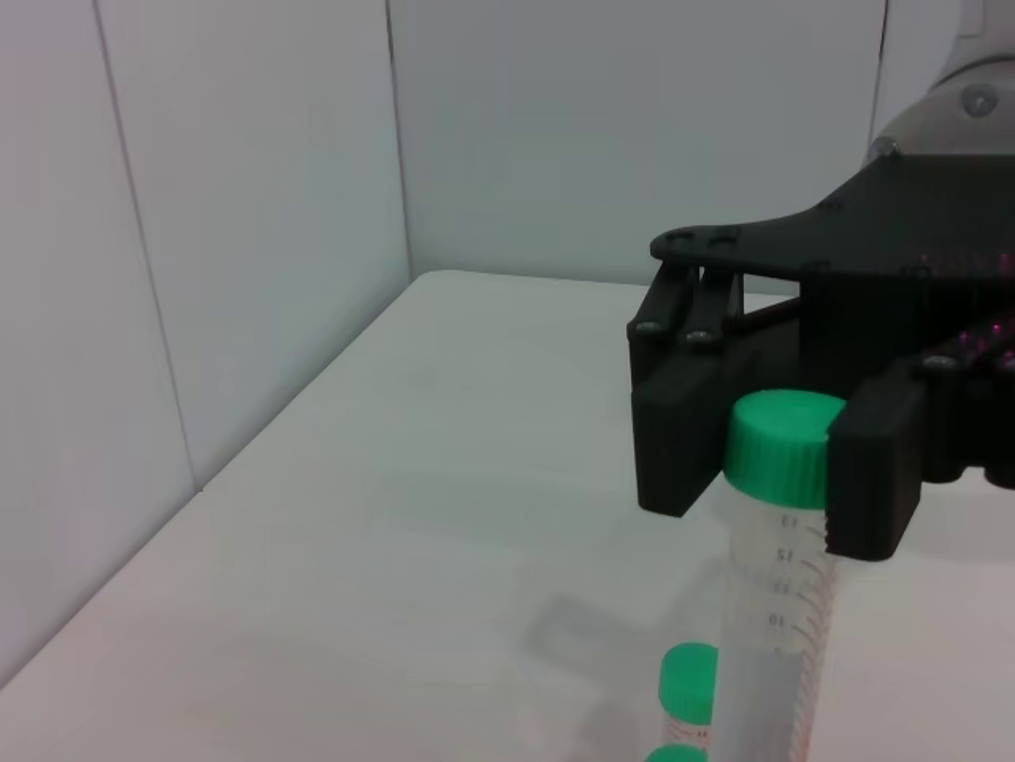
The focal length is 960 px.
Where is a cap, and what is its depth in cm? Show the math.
Pixel: (689, 665)
Endpoints: (684, 720), (691, 643)
Apparent size = √((691 − 684)² + (720 − 643)²) = 77 px
True size ≈ 2.3 cm
Distance from the camera = focal length × true size / apparent size = 960 × 2.3 / 77 = 28.7 cm
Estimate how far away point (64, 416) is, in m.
0.460
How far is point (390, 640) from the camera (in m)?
0.458
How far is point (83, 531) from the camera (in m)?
0.482
